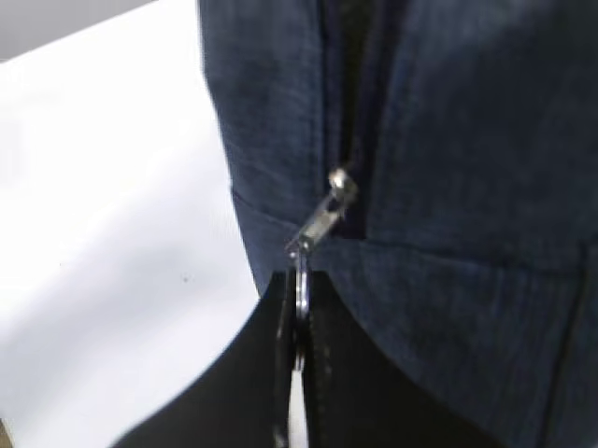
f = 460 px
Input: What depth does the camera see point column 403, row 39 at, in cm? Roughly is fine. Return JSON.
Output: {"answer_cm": 8}
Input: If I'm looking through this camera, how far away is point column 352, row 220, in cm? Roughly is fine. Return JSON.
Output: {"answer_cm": 11}
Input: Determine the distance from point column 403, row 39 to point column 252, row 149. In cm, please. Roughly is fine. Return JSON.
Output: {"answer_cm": 5}
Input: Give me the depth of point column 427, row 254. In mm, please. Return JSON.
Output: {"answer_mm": 115}
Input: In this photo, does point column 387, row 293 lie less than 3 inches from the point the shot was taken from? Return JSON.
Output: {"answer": false}
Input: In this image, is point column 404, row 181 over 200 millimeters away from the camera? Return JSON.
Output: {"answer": false}
